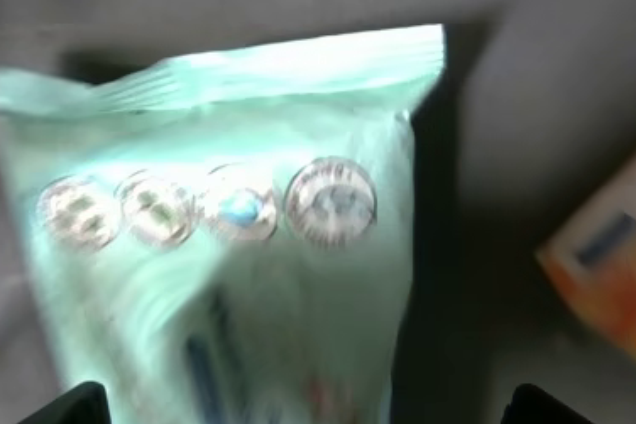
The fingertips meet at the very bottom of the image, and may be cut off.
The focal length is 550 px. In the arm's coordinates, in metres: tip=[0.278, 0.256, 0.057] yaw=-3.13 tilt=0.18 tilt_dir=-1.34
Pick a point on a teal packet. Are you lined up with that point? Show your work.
Teal packet: pixel (207, 176)
Where the gripper would land: (300, 380)
Error right in the image ≈ -0.017 m
Error up in the image ≈ 0.039 m
Image right, in the arm's axes = (cos(yaw), sin(yaw)) = (cos(-3.13), sin(-3.13)) = (-1.000, -0.012)
Image up, in the arm's axes = (-sin(yaw), cos(yaw)) = (0.012, -1.000)
Move = error right * image right + error up * image up = -0.017 * (-1.000, -0.012) + 0.039 * (0.012, -1.000) = (0.017, -0.039) m
Goal = tip + move = (0.278, 0.256) + (0.017, -0.039) = (0.295, 0.217) m
Distance to move = sqrt(0.017^2 + (-0.039)^2) = 0.043 m
Lined up (within 0.02 m)? 0.043 >= 0.02, so no
